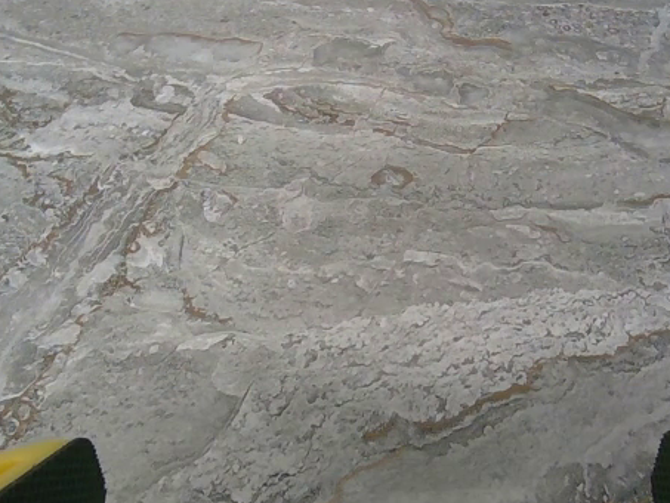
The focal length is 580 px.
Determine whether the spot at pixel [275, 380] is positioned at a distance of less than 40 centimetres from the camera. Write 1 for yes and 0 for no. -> 1
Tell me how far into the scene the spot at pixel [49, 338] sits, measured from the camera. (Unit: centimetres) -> I'd say 17.8 centimetres.
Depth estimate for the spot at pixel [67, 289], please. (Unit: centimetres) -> Estimated at 18.8 centimetres.
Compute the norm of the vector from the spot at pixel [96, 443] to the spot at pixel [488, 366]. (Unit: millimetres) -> They're about 109 millimetres apart.
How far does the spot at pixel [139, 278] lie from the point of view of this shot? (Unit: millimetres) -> Looks like 189 millimetres.
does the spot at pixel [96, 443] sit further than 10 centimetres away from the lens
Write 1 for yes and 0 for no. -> 1
